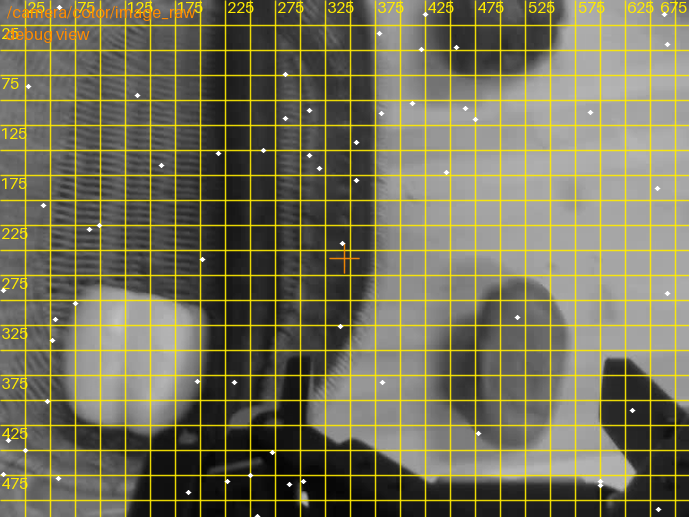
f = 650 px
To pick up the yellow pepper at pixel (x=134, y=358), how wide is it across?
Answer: 0.074 m, roughly.
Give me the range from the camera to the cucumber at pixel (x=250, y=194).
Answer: That's 0.378 m.
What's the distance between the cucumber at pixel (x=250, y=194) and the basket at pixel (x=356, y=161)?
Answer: About 0.066 m.
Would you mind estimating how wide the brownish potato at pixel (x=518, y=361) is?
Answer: It measures about 0.050 m.
